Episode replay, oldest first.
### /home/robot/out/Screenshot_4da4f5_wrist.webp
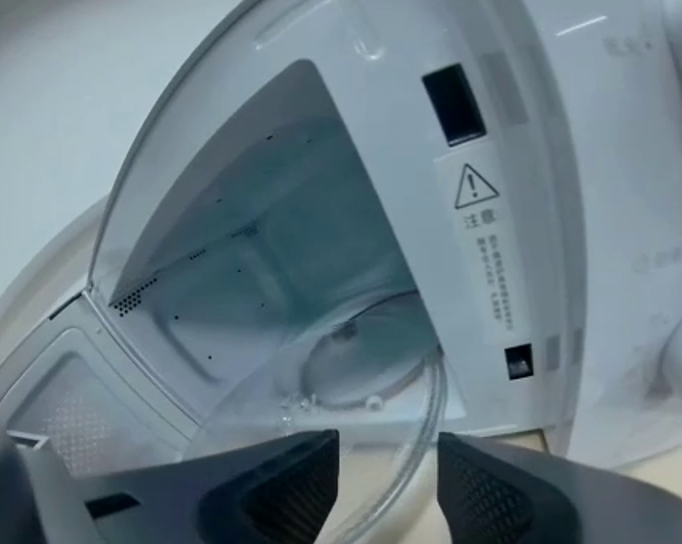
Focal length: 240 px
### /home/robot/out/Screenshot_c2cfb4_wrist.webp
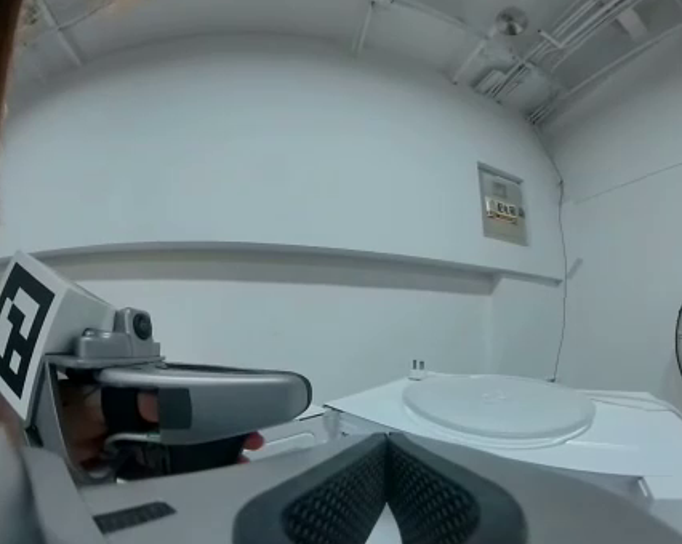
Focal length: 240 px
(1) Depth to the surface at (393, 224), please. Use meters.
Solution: 1.260 metres
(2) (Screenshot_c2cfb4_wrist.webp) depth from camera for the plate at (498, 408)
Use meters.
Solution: 0.224 metres
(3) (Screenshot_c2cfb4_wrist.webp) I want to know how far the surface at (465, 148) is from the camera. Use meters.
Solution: 1.456 metres
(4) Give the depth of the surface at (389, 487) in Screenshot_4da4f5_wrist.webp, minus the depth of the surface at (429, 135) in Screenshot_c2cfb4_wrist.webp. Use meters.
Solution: -1.300 metres
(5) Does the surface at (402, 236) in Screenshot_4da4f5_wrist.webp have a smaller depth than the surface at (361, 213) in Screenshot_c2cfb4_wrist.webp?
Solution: Yes
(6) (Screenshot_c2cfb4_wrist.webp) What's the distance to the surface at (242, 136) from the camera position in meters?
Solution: 1.247 metres
